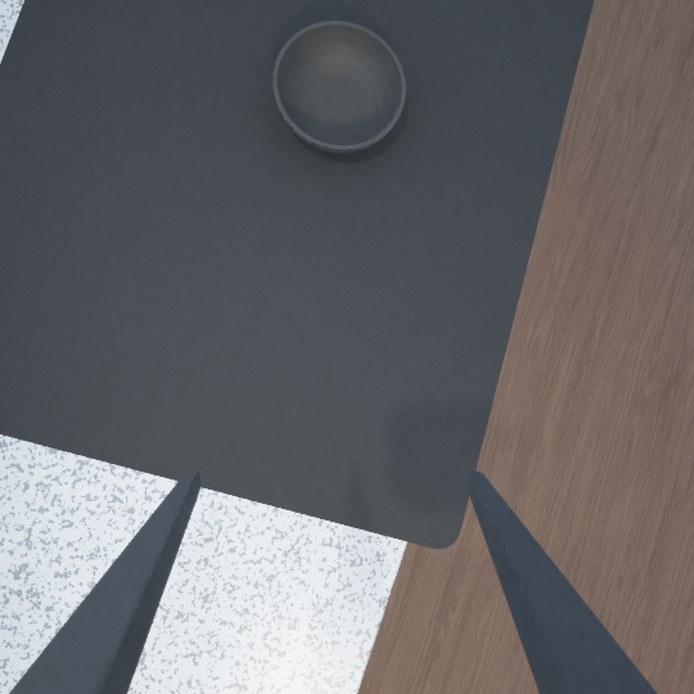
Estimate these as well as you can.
> Need to know: does aligning with point (402, 139) require a leftward move of the jaws?
A. No B. Yes
A.
> Quick one: depth of point (285, 422)?
A. 14.1 inches B. 23.4 inches
A.
> Where is point (285, 422) left-right relative to the gripper fingers, and how far?
A. right 1.5 inches B. left 1.5 inches
B.
